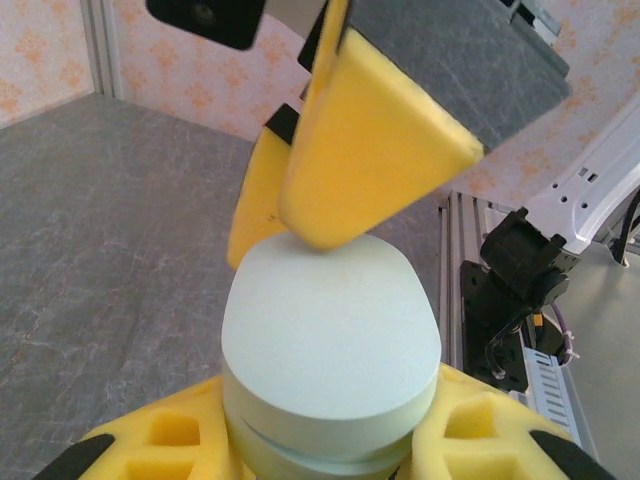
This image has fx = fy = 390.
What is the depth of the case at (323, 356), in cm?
6.5
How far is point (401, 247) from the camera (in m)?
0.585
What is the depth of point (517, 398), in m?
0.417
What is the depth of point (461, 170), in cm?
7.3
